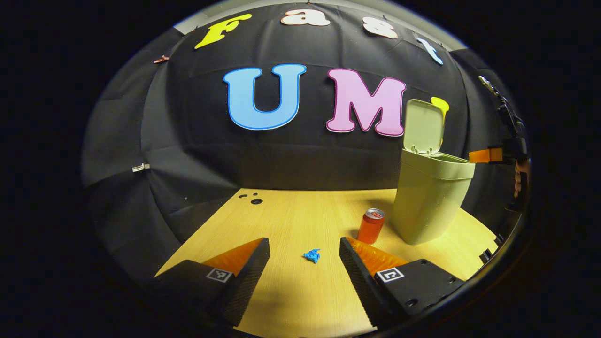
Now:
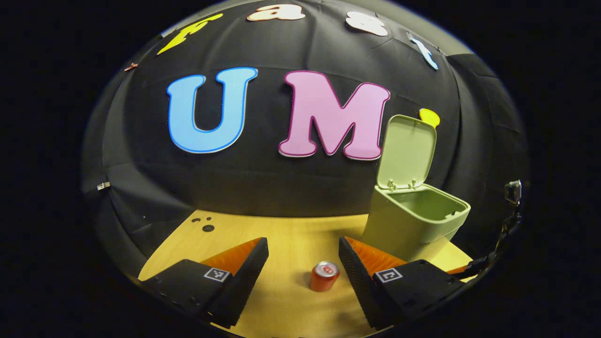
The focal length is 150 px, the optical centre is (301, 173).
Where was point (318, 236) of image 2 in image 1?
[356, 204]
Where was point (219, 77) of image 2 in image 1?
[274, 70]
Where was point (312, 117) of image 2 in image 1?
[351, 102]
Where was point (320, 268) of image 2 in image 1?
[369, 213]
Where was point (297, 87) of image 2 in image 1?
[338, 80]
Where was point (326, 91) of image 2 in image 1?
[359, 83]
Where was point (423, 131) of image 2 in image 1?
[433, 111]
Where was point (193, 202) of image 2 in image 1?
[239, 181]
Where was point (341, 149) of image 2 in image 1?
[373, 127]
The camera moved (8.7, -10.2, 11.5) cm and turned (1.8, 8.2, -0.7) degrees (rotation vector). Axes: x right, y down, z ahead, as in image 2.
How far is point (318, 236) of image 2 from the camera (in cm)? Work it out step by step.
Same point in image 1: (356, 204)
Lens distortion: too large to triangulate
Estimated depth ≈ 52.6 cm
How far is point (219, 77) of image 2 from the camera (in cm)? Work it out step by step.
Same point in image 1: (274, 70)
Lens distortion: too large to triangulate
Estimated depth ≈ 32.0 cm
